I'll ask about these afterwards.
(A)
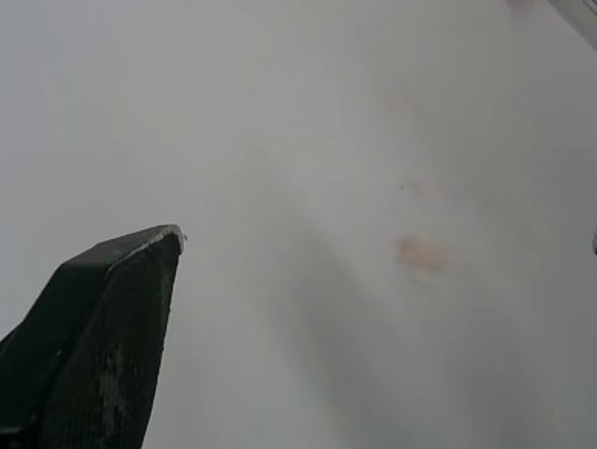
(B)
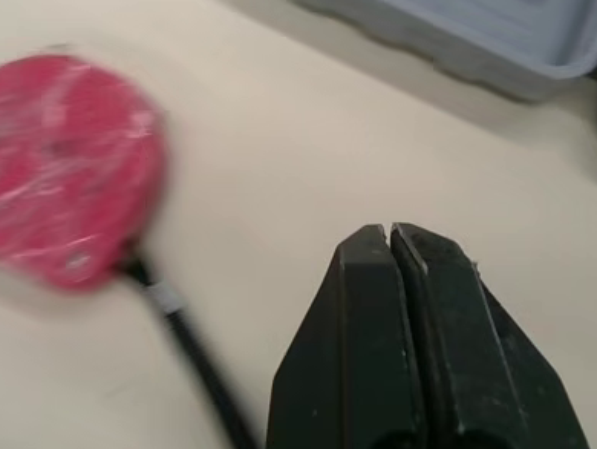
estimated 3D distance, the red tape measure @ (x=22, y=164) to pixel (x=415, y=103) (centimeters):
11
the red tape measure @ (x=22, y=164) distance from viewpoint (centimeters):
15
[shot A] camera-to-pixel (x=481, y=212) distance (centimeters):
15
